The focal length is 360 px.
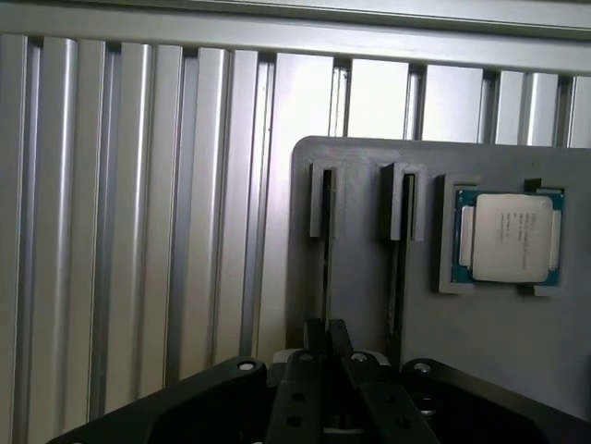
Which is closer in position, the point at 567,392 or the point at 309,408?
the point at 309,408

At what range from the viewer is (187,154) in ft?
0.619

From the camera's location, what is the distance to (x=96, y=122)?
0.186m

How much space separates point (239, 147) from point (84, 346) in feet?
0.429

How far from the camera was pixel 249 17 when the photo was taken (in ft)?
0.618

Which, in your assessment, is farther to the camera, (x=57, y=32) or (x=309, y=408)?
(x=57, y=32)

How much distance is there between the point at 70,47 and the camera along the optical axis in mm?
184

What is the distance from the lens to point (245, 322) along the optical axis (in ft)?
0.624

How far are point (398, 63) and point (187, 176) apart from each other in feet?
0.408

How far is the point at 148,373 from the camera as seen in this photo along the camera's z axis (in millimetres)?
188

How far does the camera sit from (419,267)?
182mm

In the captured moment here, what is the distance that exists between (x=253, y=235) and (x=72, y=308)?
0.101 metres

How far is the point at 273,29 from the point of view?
0.614 feet

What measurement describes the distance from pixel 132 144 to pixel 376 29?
0.467ft

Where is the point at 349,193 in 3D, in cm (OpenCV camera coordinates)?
(2.7, -1.6, 18.1)

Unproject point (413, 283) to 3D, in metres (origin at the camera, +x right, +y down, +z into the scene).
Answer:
(0.059, 0.029, 0.182)

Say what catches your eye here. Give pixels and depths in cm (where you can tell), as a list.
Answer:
- ram [326,259]
- gray holder [370,315]: 18.2 cm
